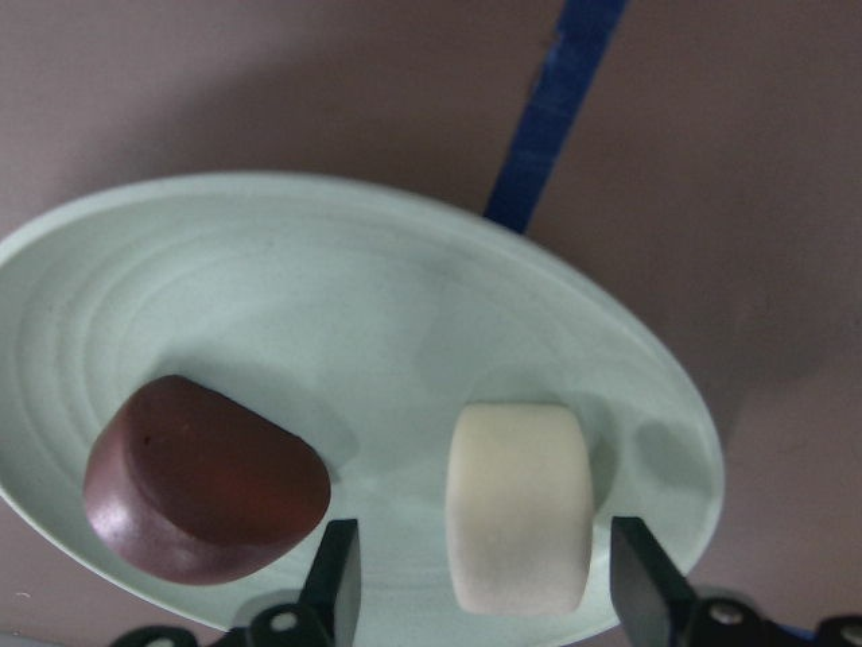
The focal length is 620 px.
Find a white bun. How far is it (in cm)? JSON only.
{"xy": [519, 506], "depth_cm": 14.7}
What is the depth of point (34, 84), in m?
0.124
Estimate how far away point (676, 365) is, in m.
0.120
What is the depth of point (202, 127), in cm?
12.7
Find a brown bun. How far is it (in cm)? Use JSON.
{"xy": [202, 481], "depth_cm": 15.6}
